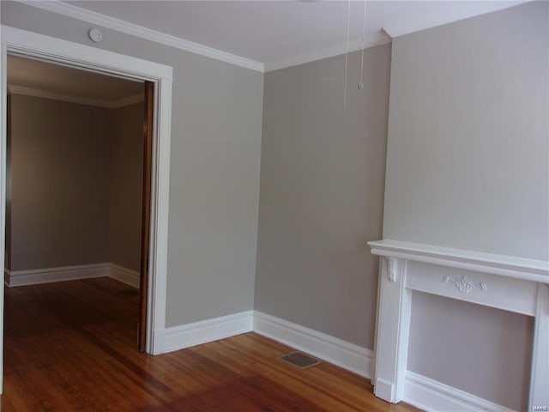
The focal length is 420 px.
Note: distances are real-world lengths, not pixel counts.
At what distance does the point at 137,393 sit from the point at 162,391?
16 cm

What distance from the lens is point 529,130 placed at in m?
2.33

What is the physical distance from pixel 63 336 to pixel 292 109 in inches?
114

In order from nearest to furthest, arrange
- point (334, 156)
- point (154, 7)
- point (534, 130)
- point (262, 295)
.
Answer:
1. point (534, 130)
2. point (154, 7)
3. point (334, 156)
4. point (262, 295)

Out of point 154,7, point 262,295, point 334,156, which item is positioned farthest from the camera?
point 262,295

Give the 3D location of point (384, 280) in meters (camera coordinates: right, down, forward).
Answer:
(0.76, 0.51, 2.90)

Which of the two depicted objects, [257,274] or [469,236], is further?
[257,274]

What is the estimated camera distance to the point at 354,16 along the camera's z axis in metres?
2.76

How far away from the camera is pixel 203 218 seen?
369 cm

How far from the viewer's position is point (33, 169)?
18.4ft

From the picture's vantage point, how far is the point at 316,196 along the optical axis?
140 inches

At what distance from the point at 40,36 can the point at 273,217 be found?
2282 millimetres

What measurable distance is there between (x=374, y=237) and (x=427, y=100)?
103cm

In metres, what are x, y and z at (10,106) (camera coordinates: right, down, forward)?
(-3.39, -1.27, 5.41)

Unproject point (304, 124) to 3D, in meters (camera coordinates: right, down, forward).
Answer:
(0.26, -0.70, 3.65)

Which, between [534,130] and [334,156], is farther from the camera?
[334,156]

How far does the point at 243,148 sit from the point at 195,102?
0.64m

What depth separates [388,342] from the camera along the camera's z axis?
9.48 ft

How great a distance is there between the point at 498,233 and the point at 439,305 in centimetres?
62

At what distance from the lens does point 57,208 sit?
5.81 m

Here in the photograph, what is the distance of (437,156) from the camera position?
2719 millimetres

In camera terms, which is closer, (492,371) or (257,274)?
(492,371)

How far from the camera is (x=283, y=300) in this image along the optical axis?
385 cm
